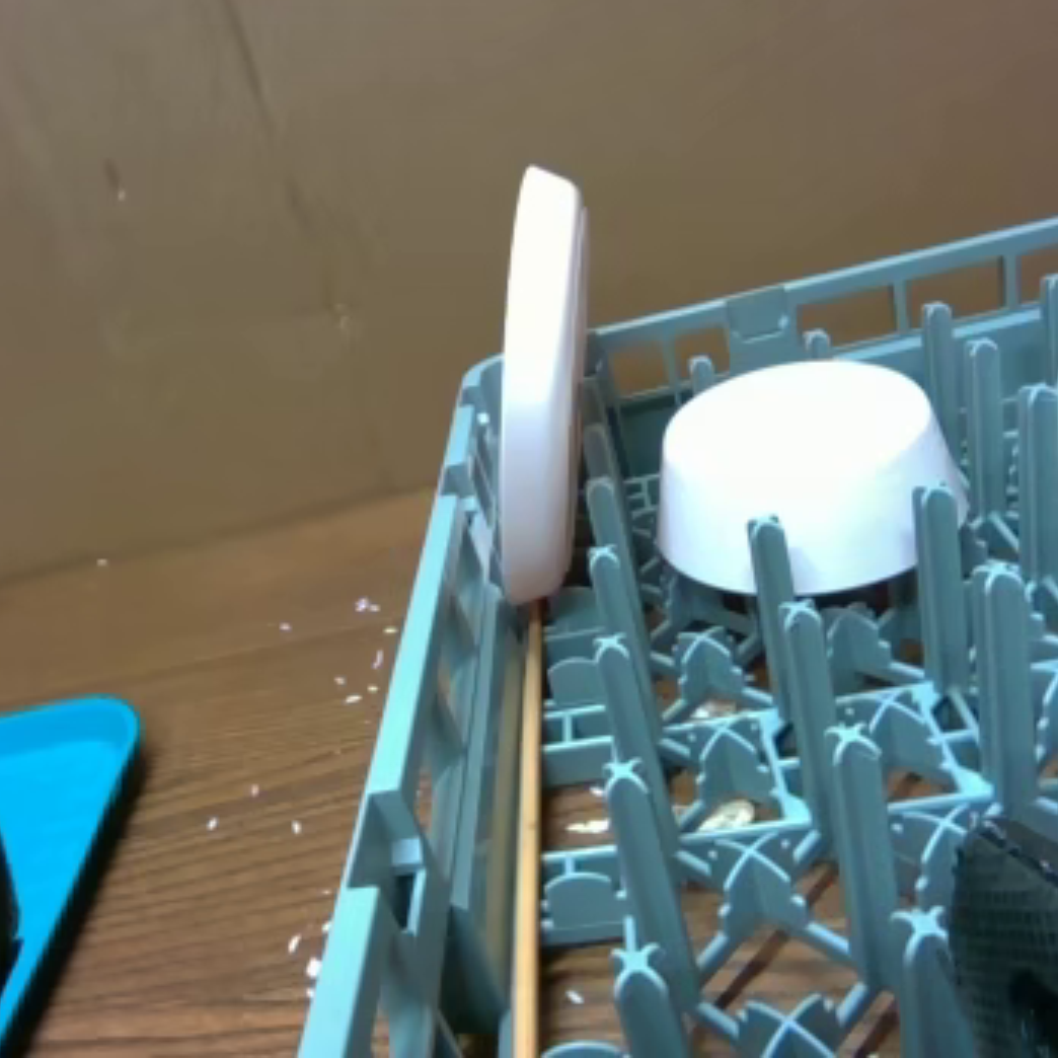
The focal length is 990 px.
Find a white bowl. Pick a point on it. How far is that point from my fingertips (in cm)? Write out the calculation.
Where the fingertips would meet: at (475, 868), depth ≈ 9.5 cm
White bowl: at (807, 445), depth ≈ 34.5 cm
Forward = object depth - fingertip depth = 34.5 - 9.5 = 25.0 cm
Right of the fingertips ≈ 11.6 cm
Down from the fingertips ≈ -5.6 cm
Distance = √(forward² + right² + down²) = √(25.0² + 11.6² + (-5.6)²) = 28.1 cm
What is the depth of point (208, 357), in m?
0.62
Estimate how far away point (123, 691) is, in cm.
52.0
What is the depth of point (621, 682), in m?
0.30
